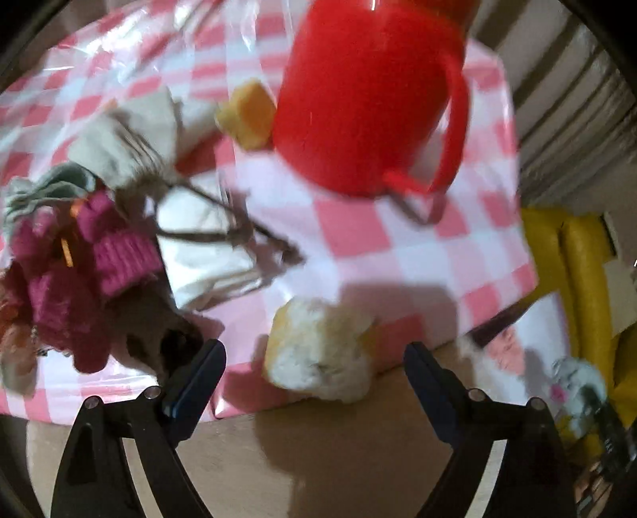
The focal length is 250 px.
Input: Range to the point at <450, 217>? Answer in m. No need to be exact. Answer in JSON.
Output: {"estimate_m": 0.23}
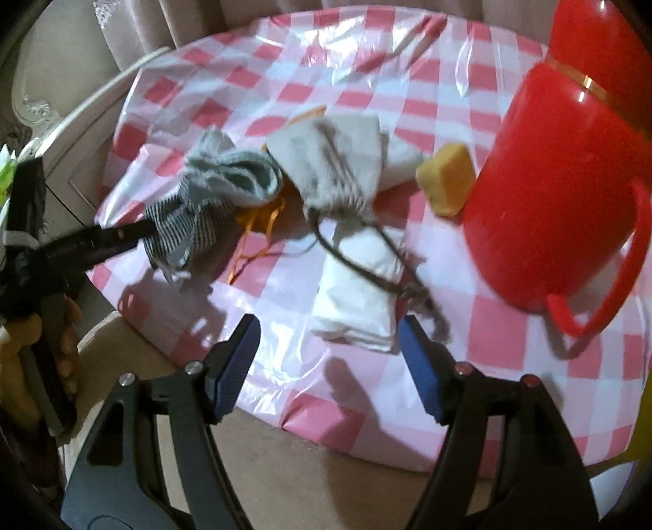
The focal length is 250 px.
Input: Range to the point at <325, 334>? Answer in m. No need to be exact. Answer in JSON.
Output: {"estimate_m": 0.16}
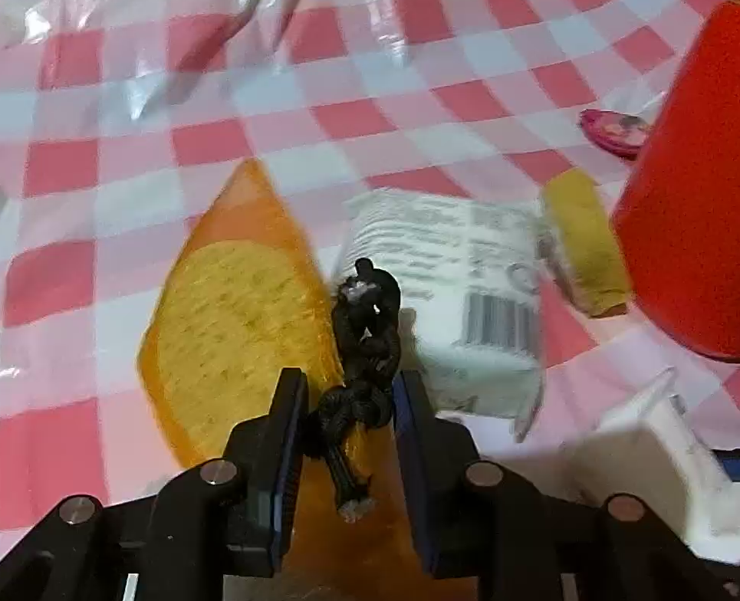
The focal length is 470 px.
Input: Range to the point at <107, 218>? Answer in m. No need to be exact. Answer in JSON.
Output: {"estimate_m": 0.25}
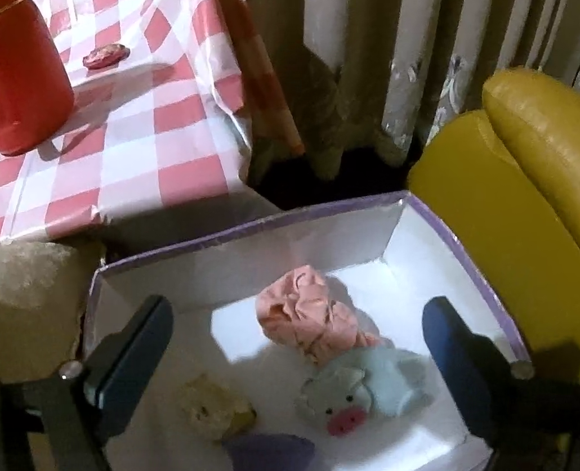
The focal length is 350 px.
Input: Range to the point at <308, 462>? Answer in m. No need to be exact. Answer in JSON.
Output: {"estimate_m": 0.24}
